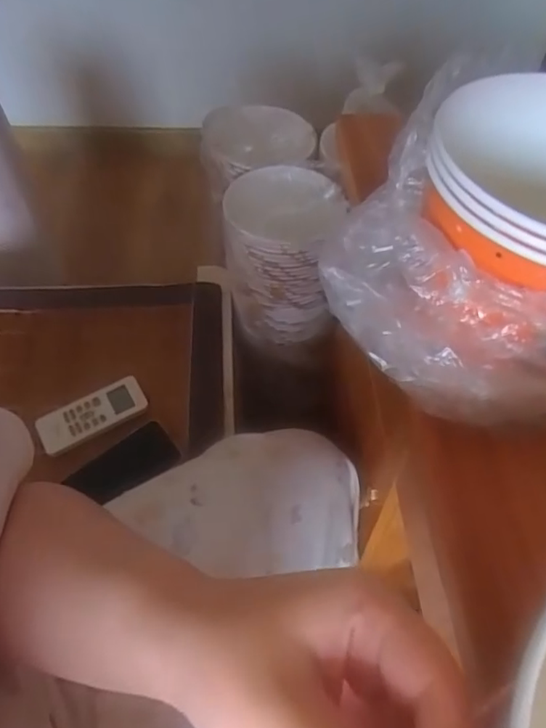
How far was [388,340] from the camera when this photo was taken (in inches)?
13.29

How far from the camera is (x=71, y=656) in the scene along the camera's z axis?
0.960 feet

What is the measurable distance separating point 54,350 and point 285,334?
33.1 cm

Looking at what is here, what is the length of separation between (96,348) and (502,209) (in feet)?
2.148

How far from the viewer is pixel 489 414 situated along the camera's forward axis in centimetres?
33.2

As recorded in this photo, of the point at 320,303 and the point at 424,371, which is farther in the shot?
the point at 320,303

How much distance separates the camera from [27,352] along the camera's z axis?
0.801 m

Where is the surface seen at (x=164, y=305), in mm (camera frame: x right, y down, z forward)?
(-160, -89, 849)

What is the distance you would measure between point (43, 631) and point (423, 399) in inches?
9.48

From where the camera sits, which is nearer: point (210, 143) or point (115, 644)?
point (115, 644)

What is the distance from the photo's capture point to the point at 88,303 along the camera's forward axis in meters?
0.859

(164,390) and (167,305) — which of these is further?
(167,305)

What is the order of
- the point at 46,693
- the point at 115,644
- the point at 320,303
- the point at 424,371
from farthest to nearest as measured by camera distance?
the point at 320,303
the point at 46,693
the point at 424,371
the point at 115,644

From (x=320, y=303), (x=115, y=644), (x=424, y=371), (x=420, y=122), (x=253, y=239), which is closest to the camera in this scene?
(x=115, y=644)

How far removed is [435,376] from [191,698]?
201 millimetres

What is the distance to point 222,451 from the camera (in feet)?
2.024

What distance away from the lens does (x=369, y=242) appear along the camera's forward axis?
14.05 inches

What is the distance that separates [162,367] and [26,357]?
0.189m

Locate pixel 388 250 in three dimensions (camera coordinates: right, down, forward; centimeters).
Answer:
(7.3, -7.2, 35.1)

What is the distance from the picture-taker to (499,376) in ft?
1.043

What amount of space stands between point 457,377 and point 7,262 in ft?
4.094

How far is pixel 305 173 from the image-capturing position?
2.573 ft

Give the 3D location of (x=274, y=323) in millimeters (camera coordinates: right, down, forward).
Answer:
(4, -62, 839)
